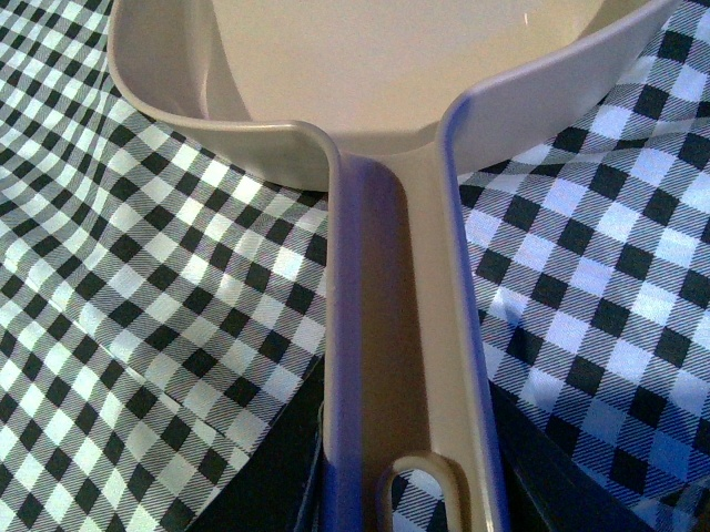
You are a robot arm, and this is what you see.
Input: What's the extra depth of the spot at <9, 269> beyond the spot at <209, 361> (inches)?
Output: From the camera, the spot at <9, 269> is more distant than the spot at <209, 361> by 2 in.
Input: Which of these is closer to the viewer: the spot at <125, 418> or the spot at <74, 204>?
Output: From the camera's viewpoint, the closer of the spot at <125, 418> and the spot at <74, 204> is the spot at <125, 418>.
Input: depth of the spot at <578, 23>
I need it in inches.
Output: The z-distance from the camera to the spot at <578, 23> is 6 in.
